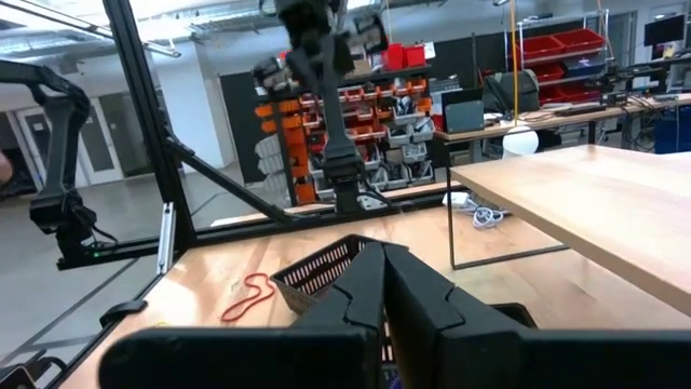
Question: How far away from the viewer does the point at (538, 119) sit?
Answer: Around 230.3 centimetres.

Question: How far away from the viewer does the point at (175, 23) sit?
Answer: Around 432.5 centimetres.

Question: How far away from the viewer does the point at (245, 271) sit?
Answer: Around 59.7 centimetres.

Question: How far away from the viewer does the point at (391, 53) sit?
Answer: Around 220.7 centimetres.

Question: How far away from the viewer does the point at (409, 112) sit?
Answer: Around 228.7 centimetres.

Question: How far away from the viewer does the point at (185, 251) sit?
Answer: Around 74.5 centimetres.

